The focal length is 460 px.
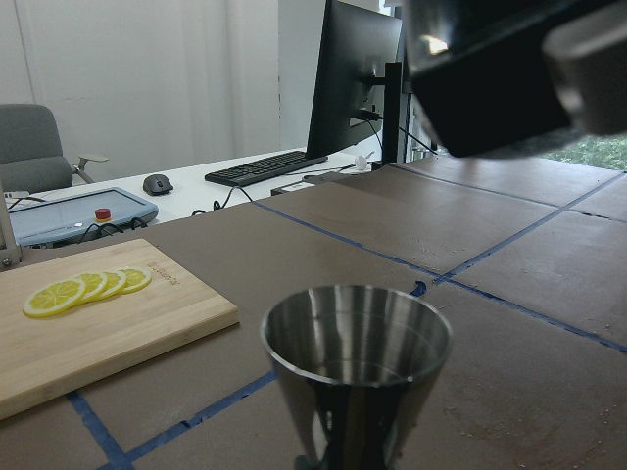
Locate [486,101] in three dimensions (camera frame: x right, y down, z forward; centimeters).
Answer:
(3.3, -2.6, 8.7)

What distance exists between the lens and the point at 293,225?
71.8 cm

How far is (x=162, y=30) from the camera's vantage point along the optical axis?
2.53 meters

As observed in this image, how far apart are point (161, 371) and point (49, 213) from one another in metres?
0.75

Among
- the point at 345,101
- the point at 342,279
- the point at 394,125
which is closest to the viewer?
the point at 342,279

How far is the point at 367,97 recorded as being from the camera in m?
1.17

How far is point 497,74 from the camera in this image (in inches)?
3.27

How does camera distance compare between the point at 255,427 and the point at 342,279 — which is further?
the point at 342,279

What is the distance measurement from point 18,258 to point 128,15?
7.426 ft

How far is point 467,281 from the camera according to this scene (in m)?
0.55

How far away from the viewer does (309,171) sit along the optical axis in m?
1.44

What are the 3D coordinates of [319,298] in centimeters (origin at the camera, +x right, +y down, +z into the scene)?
(0.3, 2.9, 22.2)

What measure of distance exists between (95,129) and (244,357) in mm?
2398

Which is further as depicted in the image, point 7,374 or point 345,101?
point 345,101

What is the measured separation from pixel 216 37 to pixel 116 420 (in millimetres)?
2519

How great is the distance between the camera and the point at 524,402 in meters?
0.36

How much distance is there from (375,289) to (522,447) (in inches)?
7.62

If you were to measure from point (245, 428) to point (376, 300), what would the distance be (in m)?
0.18

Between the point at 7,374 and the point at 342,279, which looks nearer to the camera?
the point at 7,374

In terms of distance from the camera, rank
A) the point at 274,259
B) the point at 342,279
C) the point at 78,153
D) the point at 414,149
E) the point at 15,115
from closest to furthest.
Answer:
the point at 342,279 → the point at 274,259 → the point at 414,149 → the point at 15,115 → the point at 78,153

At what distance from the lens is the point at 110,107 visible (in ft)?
8.03

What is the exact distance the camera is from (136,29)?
243.2cm

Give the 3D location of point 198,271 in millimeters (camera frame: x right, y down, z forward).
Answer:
(-144, 42, 566)
